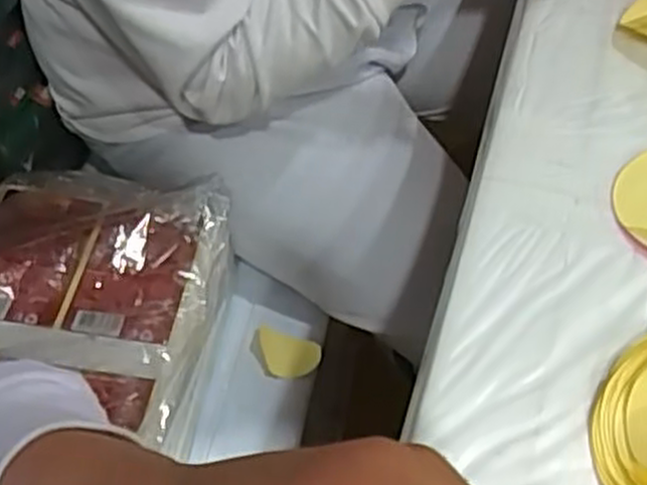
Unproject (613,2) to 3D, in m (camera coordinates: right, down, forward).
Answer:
(0.211, -0.175, 0.572)

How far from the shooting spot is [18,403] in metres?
0.258

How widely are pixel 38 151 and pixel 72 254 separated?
7.98 inches

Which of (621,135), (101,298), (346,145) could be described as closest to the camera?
(621,135)

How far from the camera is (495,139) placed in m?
0.485

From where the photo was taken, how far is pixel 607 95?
0.511m

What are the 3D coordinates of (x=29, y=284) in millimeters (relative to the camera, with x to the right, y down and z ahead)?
(-205, 29, 566)

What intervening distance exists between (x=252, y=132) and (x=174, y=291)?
0.502 feet

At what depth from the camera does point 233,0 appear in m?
0.495

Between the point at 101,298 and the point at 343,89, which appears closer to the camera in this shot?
the point at 101,298

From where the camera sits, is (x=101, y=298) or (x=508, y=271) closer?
(x=508, y=271)

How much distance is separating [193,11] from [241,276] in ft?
0.959

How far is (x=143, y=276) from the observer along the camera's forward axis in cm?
56.6

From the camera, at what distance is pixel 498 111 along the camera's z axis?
499 mm

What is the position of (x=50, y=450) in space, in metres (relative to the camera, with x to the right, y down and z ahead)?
(-0.075, 0.057, 0.222)

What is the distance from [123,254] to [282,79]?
167 millimetres

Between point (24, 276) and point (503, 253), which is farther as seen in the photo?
point (24, 276)

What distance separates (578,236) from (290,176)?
0.896ft

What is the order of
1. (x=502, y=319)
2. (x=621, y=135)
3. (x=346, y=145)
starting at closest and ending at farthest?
(x=502, y=319)
(x=621, y=135)
(x=346, y=145)

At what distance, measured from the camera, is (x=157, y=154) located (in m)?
0.674

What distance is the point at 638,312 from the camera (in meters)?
0.410

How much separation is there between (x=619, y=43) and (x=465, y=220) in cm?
19.6

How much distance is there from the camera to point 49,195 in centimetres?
66.0
